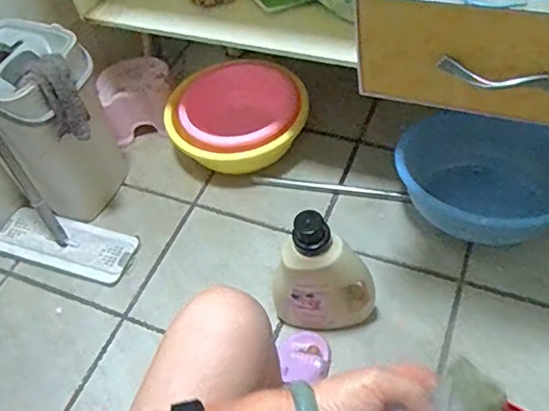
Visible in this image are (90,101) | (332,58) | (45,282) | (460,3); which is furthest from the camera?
(90,101)

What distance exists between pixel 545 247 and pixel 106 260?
0.918 meters

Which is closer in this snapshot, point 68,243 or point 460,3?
point 460,3

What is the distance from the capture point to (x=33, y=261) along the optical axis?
1.182 meters

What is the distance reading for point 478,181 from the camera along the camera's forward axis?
1051 millimetres

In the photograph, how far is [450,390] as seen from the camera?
410 mm

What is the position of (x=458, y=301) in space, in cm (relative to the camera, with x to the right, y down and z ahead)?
(35.3, 18.4, 102.9)

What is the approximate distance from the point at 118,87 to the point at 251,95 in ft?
1.114

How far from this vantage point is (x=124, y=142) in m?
1.396

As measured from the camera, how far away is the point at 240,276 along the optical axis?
3.837 ft

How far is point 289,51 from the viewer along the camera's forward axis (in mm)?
1065

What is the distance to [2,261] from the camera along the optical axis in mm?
1202

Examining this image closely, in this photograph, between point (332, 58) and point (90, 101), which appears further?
point (90, 101)

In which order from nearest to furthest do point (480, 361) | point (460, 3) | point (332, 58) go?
point (460, 3), point (480, 361), point (332, 58)

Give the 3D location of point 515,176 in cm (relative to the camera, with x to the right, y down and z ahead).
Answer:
(45.9, -5.5, 101.9)

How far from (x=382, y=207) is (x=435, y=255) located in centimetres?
16.3

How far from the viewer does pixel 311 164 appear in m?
1.289

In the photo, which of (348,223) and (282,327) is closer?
(282,327)

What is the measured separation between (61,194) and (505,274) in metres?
1.113

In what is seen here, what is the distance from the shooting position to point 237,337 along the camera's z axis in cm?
50.1

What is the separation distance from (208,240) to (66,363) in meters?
0.373

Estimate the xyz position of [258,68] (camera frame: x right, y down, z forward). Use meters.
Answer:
(-0.038, -0.324, 1.268)

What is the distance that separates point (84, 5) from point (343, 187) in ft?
2.193
